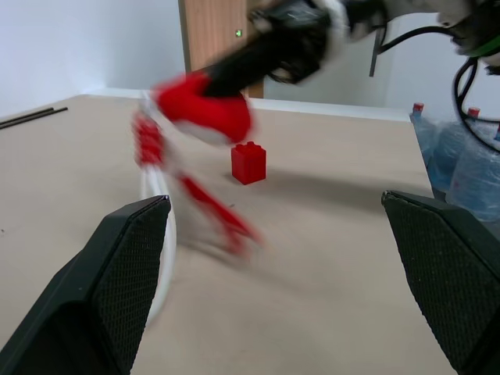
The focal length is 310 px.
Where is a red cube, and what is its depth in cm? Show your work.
Location: (247, 156)
Edges: (248, 142), (248, 183)
Span in the image = 183 - 142 = 41 px
Real span ≈ 4.9 cm
Depth = focal length * real span / span in the image = 310 * 4.9 / 41 = 37.0 cm
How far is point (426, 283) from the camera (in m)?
0.079
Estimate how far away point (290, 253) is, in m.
0.250
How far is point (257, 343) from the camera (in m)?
0.180
